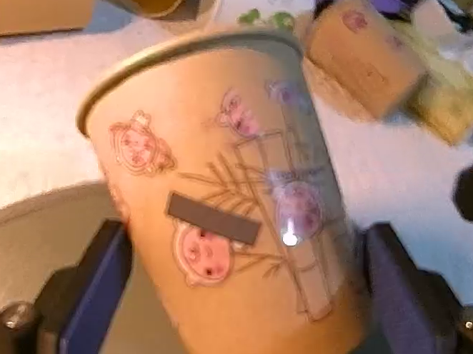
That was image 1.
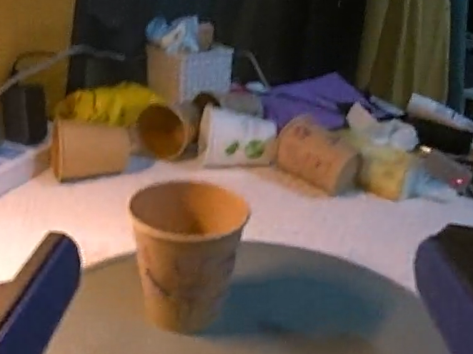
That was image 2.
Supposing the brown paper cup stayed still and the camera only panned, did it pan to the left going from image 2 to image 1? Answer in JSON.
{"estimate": "yes"}
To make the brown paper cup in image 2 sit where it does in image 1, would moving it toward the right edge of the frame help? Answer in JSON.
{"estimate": "yes"}
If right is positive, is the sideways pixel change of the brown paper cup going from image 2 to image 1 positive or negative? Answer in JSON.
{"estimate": "positive"}
